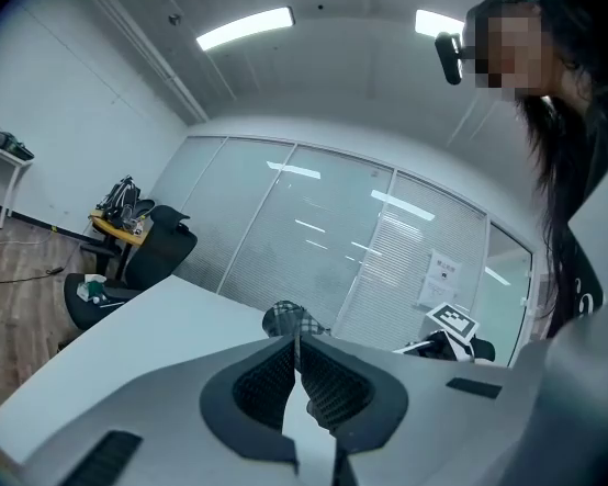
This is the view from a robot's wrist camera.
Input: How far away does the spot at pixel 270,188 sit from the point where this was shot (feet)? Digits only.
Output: 5.2
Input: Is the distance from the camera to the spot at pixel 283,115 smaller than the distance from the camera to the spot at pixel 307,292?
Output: No
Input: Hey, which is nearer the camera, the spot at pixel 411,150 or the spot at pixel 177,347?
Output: spot at pixel 177,347
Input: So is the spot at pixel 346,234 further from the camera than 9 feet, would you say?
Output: No
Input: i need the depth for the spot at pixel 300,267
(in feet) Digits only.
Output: 4.4
